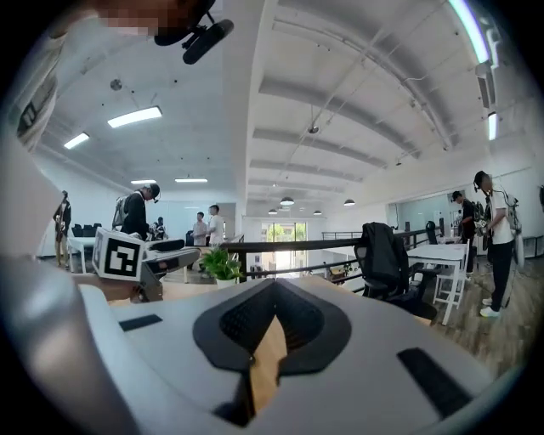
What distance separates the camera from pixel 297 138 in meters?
3.412

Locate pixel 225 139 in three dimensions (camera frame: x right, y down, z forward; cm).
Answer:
(-141.9, -224.2, 328.6)

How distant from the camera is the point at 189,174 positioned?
4845 millimetres

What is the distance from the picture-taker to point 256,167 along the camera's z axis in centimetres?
465.5

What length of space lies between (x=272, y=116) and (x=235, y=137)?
6.751 ft

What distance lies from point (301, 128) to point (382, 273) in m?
3.603

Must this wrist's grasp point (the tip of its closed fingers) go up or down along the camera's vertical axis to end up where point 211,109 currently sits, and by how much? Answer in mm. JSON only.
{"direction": "up", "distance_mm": 2434}

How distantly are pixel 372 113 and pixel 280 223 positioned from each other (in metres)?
5.677

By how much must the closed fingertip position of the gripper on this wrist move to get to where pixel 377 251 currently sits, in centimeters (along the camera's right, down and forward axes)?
(97.2, 27.5, 89.2)

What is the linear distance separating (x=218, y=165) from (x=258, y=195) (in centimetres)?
259.4

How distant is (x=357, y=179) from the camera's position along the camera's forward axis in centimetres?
565.0

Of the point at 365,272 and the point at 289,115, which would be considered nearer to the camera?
the point at 365,272

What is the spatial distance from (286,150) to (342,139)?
181.4 cm

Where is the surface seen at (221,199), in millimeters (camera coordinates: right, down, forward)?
(-2353, -784, 5439)

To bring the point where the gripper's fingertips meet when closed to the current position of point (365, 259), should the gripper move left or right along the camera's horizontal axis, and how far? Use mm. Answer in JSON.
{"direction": "right", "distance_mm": 907}

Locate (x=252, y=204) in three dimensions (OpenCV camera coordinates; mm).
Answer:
(-1190, -665, 6708)

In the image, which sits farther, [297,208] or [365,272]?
[297,208]

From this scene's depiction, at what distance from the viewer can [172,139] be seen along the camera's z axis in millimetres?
2909

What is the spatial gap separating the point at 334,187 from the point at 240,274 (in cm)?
722.5

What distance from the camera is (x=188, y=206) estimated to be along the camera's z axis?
204.04 inches

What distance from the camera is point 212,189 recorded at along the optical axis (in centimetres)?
523.7

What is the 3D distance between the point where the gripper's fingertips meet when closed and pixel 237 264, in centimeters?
65.7

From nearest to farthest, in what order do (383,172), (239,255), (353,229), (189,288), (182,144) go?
(189,288) < (239,255) < (182,144) < (383,172) < (353,229)

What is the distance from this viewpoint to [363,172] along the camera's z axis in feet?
16.692

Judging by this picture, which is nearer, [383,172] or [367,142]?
[367,142]

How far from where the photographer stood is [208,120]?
8.187ft

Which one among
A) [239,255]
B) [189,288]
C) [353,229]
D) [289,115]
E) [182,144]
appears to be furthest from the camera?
[353,229]
